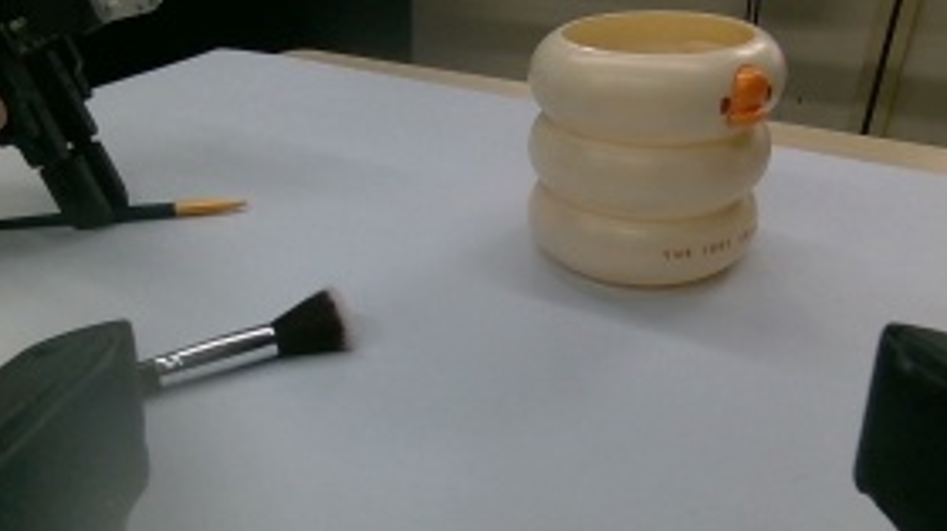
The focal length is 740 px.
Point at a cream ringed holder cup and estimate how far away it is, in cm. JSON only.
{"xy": [657, 82], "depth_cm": 27.0}
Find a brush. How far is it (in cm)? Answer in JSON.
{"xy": [306, 333], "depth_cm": 28.9}
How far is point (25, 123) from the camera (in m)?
0.353
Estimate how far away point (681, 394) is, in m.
0.260
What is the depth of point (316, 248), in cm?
37.0
